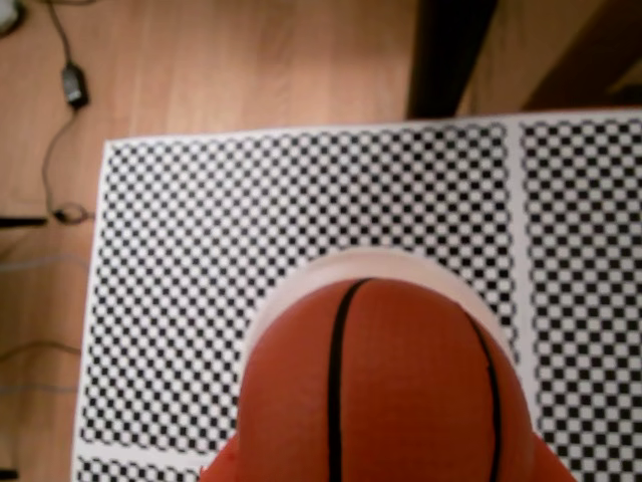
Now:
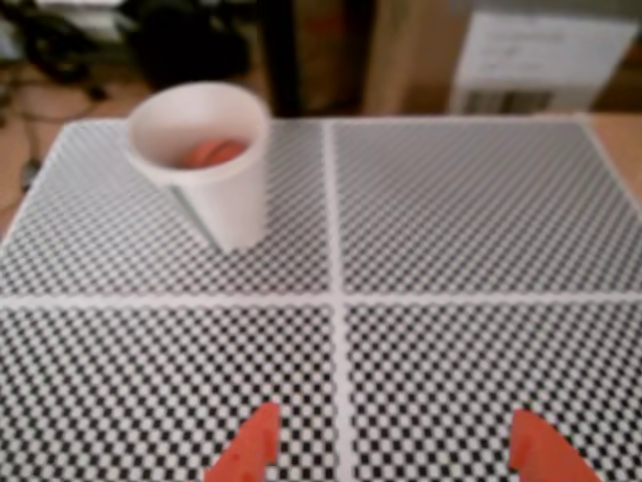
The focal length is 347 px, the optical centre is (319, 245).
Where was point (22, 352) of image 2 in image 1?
out of view
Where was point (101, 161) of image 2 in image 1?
[206, 261]
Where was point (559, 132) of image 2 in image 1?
out of view
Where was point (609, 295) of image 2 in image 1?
out of view
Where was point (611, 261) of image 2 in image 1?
out of view
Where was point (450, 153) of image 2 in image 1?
out of view
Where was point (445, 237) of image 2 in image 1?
out of view
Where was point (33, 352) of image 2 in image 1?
out of view
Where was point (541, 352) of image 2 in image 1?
out of view
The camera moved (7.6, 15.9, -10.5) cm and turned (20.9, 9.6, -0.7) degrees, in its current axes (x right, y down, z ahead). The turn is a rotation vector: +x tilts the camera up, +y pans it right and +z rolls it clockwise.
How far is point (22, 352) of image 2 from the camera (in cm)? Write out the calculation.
Match in image 1: out of view, so can't triangulate
Depth by eye: about 21.9 cm
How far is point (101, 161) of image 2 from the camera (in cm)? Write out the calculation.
Match in image 1: (206, 261)
Lens distortion: small
With the camera's turn undone = (206, 261) rotated by (-20.9, -9.6, 0.7) degrees = (121, 401)
Disparity in y = 401 - 161 = 240 px
Pixels from centre = 401 - 245 = 156 px
Depth = (focal length * move down - pixels from centre * move ahead) / disparity = (347 * 15.9 - 156 * (-10.5)) / 240 = (5517.3 - (-1638)) / 240 = 7155.3 / 240 = 29.8 cm
